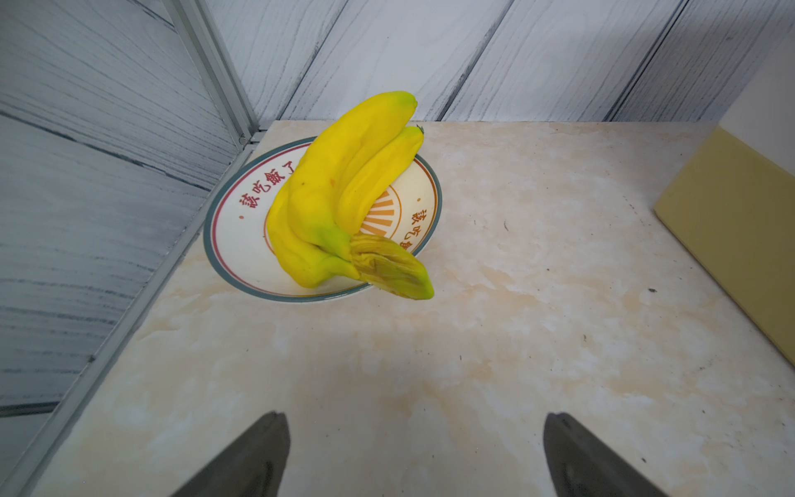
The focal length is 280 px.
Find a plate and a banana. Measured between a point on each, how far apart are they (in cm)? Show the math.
Plate: pixel (401, 218), depth ~ 24.8 cm
Banana: pixel (387, 164), depth ~ 24.5 cm
Difference across the image ~ 4.6 cm
Depth difference = 24.8 - 24.5 = 0.3 cm
Straight-line distance = sqrt(difference across the image**2 + depth difference**2) = sqrt(4.6**2 + 0.3**2) = 4.6 cm
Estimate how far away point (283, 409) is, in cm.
16.7
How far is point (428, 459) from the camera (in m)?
0.152
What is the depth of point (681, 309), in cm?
20.3
